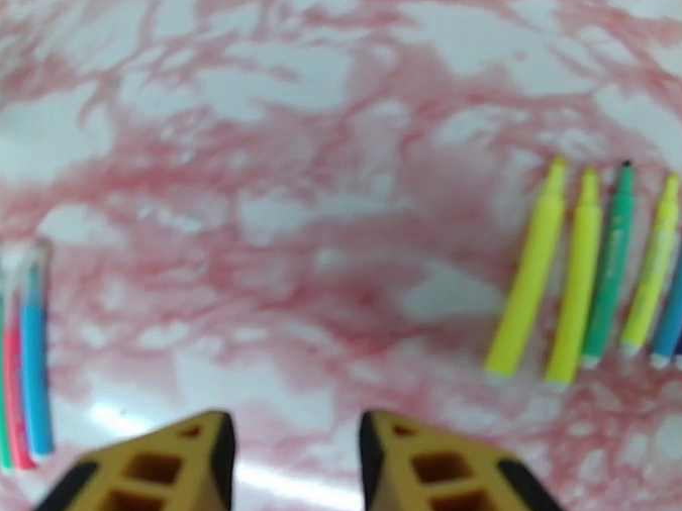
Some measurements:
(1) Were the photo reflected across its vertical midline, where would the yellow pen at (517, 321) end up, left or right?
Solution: Left
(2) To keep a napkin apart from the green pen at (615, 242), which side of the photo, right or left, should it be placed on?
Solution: Left
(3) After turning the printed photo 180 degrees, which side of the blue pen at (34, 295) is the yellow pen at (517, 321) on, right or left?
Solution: Left
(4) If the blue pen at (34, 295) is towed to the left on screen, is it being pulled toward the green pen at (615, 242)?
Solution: No
